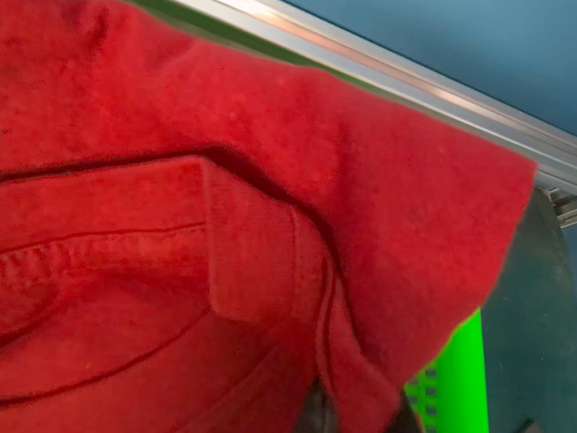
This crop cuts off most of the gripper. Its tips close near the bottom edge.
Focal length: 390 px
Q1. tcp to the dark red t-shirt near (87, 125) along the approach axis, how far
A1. 4.3 centimetres

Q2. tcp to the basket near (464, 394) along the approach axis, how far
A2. 5.7 centimetres

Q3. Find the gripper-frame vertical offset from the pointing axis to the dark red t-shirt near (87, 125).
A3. up by 5.5 centimetres

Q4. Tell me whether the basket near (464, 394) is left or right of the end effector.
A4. right

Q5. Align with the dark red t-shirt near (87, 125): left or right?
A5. left

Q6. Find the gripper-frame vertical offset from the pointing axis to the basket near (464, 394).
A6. down by 6.8 centimetres

